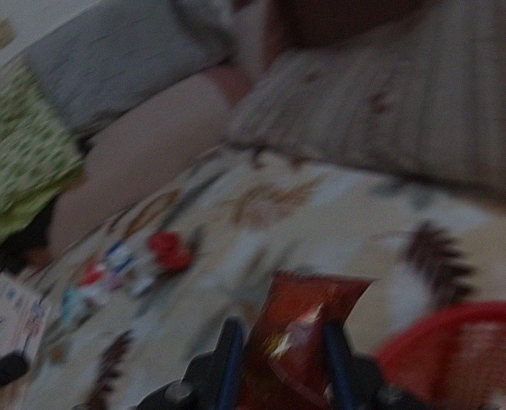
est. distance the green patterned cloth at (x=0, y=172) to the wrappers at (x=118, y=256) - 525 mm.
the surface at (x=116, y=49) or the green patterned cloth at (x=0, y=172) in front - The green patterned cloth at (x=0, y=172).
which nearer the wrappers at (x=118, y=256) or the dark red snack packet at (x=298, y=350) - The dark red snack packet.
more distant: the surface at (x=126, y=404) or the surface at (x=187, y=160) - The surface at (x=187, y=160).
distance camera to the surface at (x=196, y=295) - 381 mm.
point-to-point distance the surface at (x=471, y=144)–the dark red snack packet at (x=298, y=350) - 306 mm.
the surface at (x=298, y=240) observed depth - 382 mm.
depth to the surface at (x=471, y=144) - 288 mm.
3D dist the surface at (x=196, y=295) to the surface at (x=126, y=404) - 154 mm.
